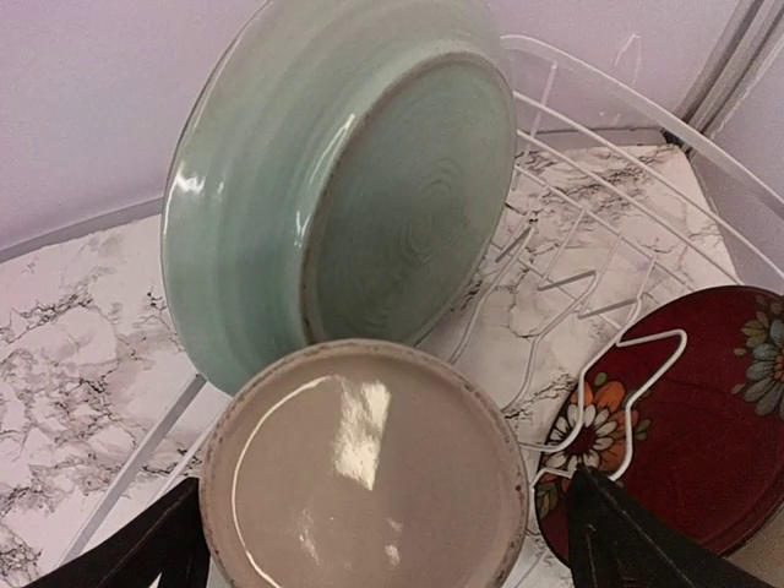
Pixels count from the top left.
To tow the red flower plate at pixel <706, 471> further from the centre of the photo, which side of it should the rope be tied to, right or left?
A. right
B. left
A.
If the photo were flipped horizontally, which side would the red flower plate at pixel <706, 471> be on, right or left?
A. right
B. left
B.
